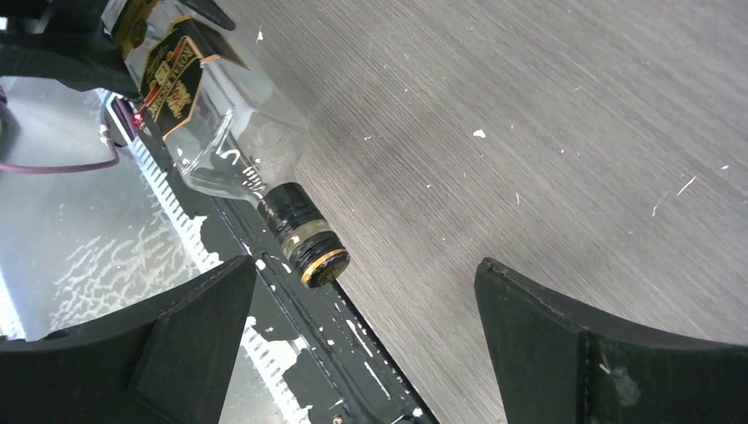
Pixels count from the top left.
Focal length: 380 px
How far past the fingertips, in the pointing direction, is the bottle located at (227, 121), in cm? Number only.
8.7

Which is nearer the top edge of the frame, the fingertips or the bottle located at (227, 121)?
the bottle located at (227, 121)

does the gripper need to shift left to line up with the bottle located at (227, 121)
yep

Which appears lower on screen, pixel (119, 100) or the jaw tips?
the jaw tips

